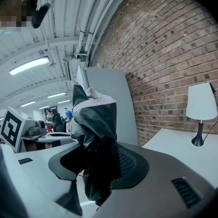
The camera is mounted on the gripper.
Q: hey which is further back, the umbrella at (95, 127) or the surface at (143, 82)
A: the surface at (143, 82)
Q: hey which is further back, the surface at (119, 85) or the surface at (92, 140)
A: the surface at (119, 85)
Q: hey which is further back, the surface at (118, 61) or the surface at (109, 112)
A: the surface at (118, 61)
